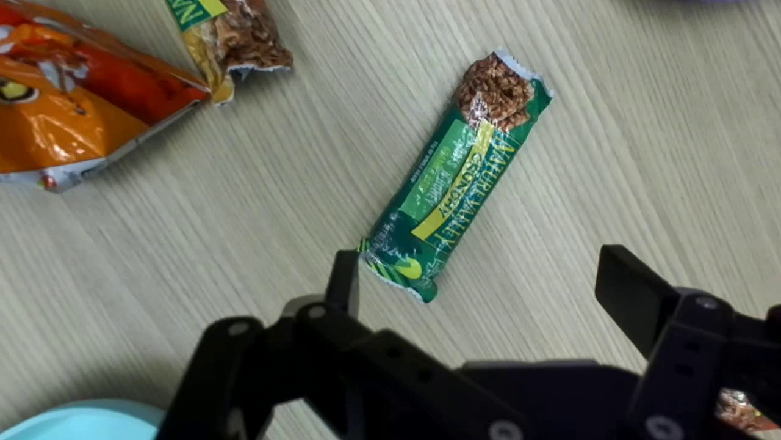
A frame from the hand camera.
Prompt: With y measured upward from the image's bottom edge, is the y of the orange-wrapped bar @ x=237, y=37 less than the y of the green granola bar @ x=457, y=176? Answer in JSON.
Response: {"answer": "no"}

Prompt: To drag the orange-wrapped bar @ x=237, y=37 toward the centre of the photo, which way should it be pulled, left or right? Answer in JSON.
Response: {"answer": "right"}

Prompt: Reading the objects left to right like words in a sentence, does the orange-wrapped bar @ x=237, y=37 come before or after the green granola bar @ x=457, y=176? Answer in JSON.
Response: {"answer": "before"}

Prompt: If the red-orange snack bag @ x=79, y=110 were dragged vertically to the bottom of the photo, would the bottom-left quarter contain it? Answer in JSON.
Response: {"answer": "yes"}

